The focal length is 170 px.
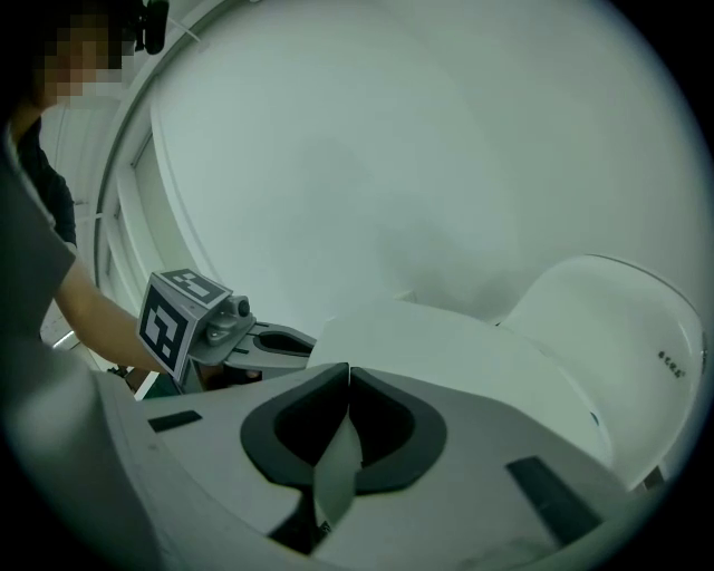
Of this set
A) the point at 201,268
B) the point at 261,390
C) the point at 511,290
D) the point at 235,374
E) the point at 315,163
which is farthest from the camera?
the point at 201,268

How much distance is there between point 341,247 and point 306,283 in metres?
0.229

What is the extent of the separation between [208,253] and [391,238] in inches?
36.38

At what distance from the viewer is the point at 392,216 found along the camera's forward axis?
585 mm

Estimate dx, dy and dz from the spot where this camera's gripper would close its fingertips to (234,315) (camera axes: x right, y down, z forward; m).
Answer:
(-0.120, -0.023, 0.043)

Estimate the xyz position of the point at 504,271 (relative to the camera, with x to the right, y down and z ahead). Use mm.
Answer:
(645, -61, 596)

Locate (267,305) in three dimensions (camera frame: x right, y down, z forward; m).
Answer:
(-0.452, 0.098, 0.779)

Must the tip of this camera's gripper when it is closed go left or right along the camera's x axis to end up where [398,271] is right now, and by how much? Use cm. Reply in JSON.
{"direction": "right", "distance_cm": 17.2}

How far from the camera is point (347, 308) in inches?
29.02

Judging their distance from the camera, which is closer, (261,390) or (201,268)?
(261,390)

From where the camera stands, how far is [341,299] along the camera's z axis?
0.724m

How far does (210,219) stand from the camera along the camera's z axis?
63.9 cm

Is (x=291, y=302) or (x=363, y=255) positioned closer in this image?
(x=363, y=255)

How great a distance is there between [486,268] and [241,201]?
3.568ft

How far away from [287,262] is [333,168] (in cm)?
41.8

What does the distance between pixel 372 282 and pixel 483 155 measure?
26.80 inches

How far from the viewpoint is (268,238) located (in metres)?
0.654

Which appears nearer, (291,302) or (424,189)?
(424,189)

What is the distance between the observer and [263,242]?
662mm

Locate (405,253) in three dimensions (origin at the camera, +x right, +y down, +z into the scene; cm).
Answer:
(18.5, -12.3, 62.8)

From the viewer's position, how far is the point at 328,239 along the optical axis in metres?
0.638

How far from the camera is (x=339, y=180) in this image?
55.2 centimetres

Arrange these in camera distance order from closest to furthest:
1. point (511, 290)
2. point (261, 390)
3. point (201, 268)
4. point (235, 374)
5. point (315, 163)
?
point (261, 390), point (235, 374), point (315, 163), point (511, 290), point (201, 268)

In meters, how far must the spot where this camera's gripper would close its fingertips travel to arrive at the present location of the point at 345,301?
0.622

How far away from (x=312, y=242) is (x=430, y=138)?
23.46 inches

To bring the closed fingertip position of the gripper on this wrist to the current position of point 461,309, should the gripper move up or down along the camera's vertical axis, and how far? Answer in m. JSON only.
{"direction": "down", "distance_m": 0.055}

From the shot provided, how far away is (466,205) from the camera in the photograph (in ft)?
1.759
